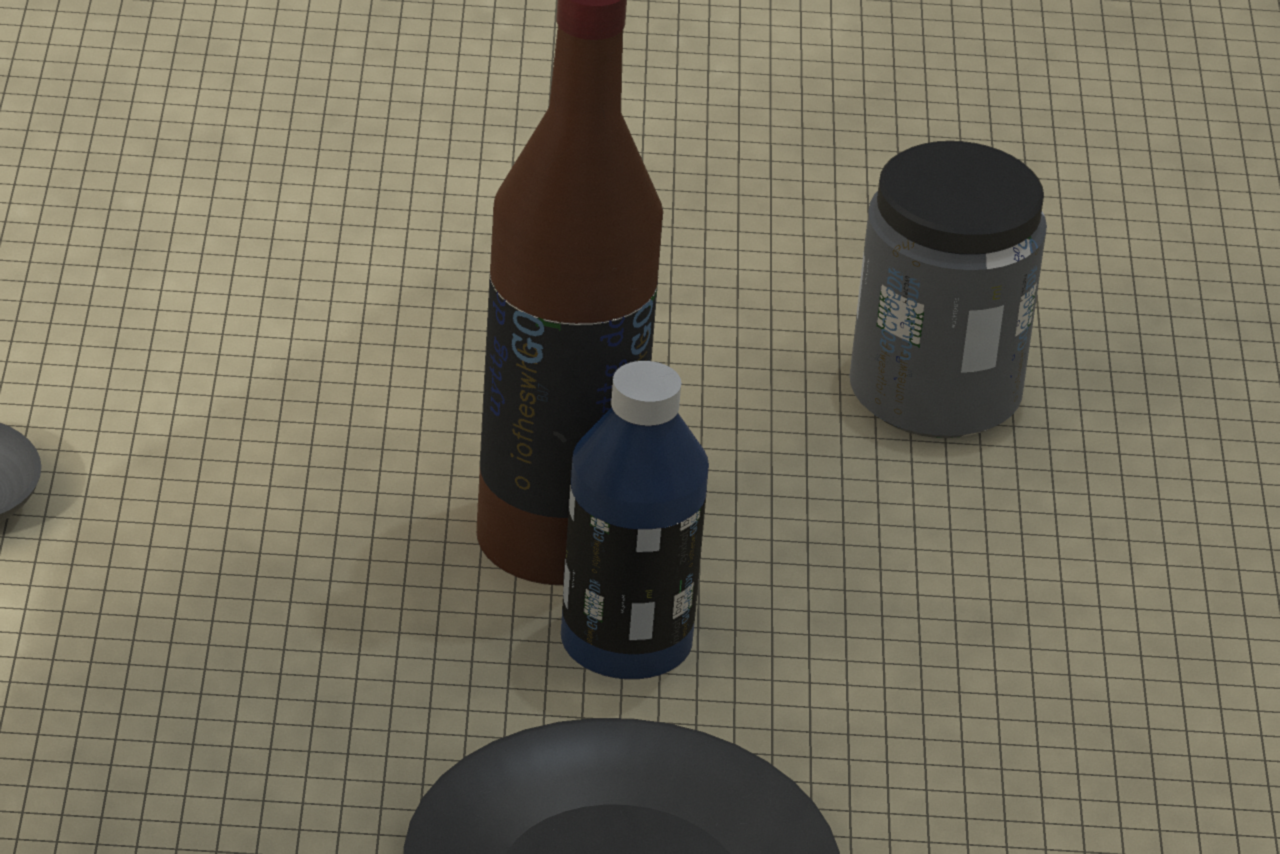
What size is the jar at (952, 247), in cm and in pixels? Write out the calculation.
Actual span ≈ 14.4 cm
Edges: (926, 436), (968, 142)
Apparent span = √((968 − 926)² + (436 − 142)²) = 297 px
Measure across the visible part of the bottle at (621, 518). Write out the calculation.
Actual span ≈ 6.1 cm
Edges: (568, 515), (703, 525)
Apparent span = √((703 − 568)² + (525 − 515)²) = 135 px
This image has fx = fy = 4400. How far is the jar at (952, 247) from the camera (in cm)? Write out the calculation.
Depth = focal length × actual span / apparent span = 4400 × 14.4 / 297 = 213.3 cm
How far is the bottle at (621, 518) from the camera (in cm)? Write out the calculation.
Depth = focal length × actual span / apparent span = 4400 × 6.1 / 135 = 198.8 cm
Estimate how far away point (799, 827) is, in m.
1.899
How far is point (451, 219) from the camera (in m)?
2.279
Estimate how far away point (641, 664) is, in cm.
199.0
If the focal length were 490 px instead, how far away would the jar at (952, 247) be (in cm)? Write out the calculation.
Depth = focal length × actual span / apparent span = 490 × 14.4 / 297 = 23.8 cm
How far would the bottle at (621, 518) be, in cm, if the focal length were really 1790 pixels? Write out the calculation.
Depth = focal length × actual span / apparent span = 1790 × 6.1 / 135 = 80.9 cm
